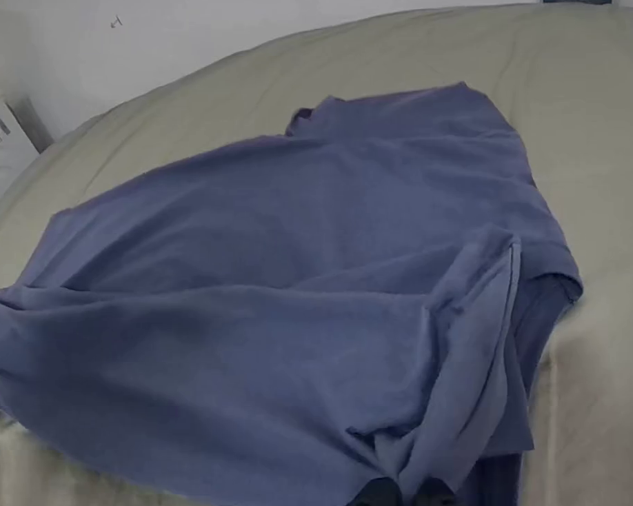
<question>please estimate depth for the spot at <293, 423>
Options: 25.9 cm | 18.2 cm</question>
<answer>18.2 cm</answer>
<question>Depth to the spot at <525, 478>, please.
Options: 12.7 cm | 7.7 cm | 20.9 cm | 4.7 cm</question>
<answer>12.7 cm</answer>
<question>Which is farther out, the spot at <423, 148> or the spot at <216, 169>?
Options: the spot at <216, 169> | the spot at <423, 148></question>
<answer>the spot at <216, 169></answer>
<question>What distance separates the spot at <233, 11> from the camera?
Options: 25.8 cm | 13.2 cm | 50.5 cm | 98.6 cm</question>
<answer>98.6 cm</answer>
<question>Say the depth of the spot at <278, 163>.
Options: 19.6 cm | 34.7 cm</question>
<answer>34.7 cm</answer>
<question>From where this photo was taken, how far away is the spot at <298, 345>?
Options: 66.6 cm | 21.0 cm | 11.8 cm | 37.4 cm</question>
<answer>21.0 cm</answer>
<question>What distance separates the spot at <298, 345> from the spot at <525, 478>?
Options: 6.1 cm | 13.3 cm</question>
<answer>13.3 cm</answer>
